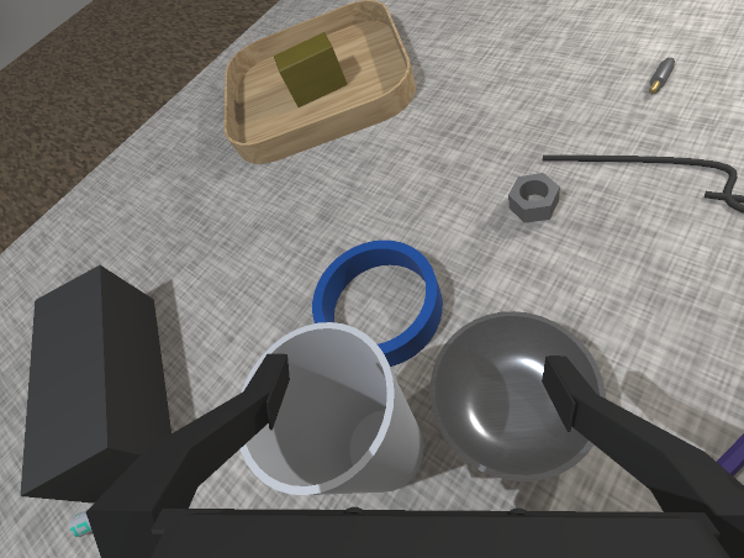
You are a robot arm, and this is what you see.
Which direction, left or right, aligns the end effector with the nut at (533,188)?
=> Right.
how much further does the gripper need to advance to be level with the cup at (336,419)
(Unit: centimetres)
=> 7 centimetres.
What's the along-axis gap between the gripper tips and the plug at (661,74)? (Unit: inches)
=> 10 inches.
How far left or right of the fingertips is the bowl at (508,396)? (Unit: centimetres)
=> 6 centimetres right.
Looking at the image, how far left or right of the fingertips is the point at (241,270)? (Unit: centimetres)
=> 14 centimetres left.
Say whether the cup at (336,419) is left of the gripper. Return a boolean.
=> True
